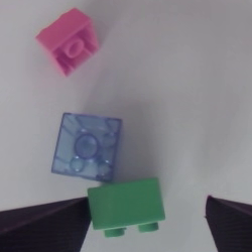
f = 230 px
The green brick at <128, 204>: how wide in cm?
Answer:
1.9cm
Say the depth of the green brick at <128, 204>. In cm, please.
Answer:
9.5cm
